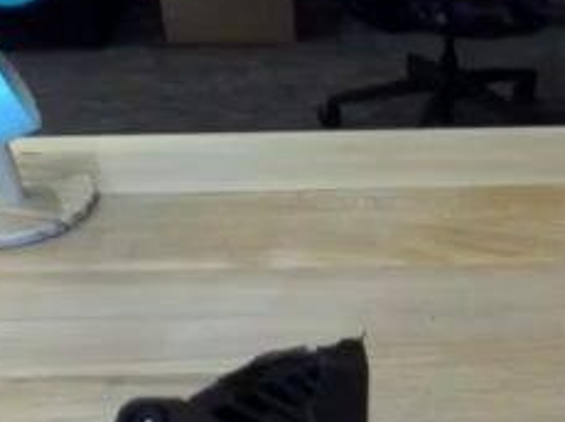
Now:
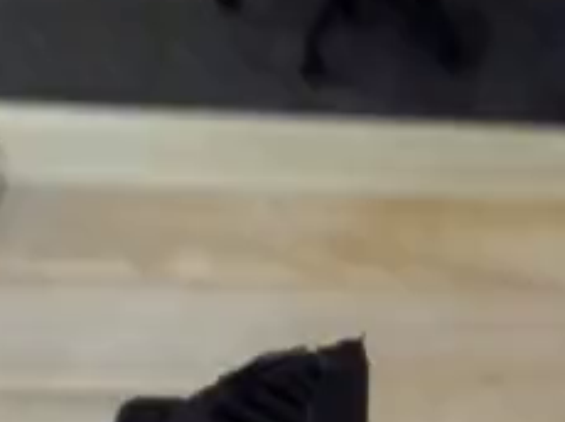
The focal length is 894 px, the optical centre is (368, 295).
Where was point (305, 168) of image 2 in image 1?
[407, 170]
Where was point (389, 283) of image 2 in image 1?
[503, 265]
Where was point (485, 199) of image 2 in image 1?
out of view
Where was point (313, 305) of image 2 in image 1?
[420, 288]
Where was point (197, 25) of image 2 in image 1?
hidden
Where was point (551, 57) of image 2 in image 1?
out of view
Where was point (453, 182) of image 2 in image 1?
out of view
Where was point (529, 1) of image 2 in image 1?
out of view
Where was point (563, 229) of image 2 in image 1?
out of view
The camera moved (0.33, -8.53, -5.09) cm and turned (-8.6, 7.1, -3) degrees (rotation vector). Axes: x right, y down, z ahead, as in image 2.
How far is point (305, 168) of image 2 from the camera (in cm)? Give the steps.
In image 1: (407, 170)
Lens distortion: small
Corrected for the turn = (407, 170) rotated by (8.6, -7.1, 3) degrees = (306, 28)
Disparity in y = 28 - 168 = -140 px
Pixels from centre = 28 - 295 = -267 px
Depth = (focal length * move down - pixels from centre * move ahead) / disparity = (894 * (-8.53) - (-267) * (-5.09)) / (-140) = (-7625.82 - 1359.03) / (-140) = -8984.85 / (-140) = 64.2 cm
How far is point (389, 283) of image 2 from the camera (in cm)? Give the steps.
In image 1: (503, 265)
Lens distortion: small
Corrected for the turn = (503, 265) rotated by (8.6, -7.1, 3) degrees = (397, 134)
Disparity in y = 134 - 283 = -149 px
Pixels from centre = 134 - 295 = -161 px
Depth = (focal length * move down - pixels from centre * move ahead) / disparity = (894 * (-8.53) - (-161) * (-5.09)) / (-149) = (-7625.82 - 819.49) / (-149) = -8445.31 / (-149) = 56.7 cm
